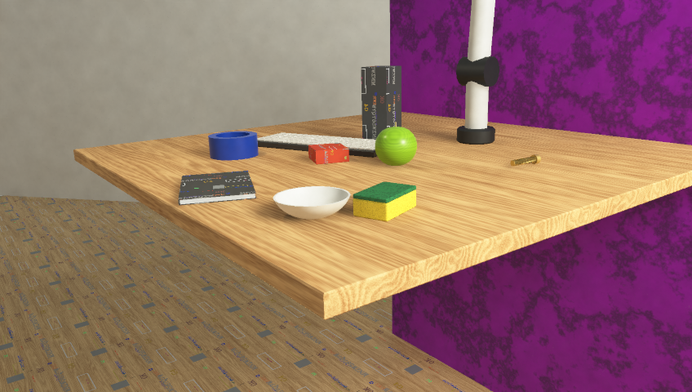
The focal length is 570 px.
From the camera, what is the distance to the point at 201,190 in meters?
0.954

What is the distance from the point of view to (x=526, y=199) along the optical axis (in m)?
0.880

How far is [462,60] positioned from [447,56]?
47.3 centimetres

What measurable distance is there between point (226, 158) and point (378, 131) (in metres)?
0.370

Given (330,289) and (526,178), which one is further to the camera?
(526,178)

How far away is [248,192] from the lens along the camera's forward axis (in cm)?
93.4

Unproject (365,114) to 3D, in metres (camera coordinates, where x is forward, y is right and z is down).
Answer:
(1.384, 0.047, -0.198)

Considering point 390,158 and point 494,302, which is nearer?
point 390,158

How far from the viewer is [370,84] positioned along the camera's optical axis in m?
1.357

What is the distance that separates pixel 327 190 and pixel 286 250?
0.664 ft

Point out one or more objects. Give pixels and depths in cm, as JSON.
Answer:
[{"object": "box", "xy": [328, 153], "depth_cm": 118.2}, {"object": "bowl", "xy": [312, 199], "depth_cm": 87.5}, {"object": "keyboard", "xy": [304, 140], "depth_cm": 137.0}]

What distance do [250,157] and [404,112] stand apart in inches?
34.40

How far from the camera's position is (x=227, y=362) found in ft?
6.967

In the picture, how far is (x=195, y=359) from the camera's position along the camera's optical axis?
7.042 feet

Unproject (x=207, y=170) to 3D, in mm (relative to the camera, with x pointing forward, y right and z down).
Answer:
(1156, -281, -52)

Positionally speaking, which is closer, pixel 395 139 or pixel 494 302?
pixel 395 139

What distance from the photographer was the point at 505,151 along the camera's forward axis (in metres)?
1.260

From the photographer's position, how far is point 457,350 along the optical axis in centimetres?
200.6
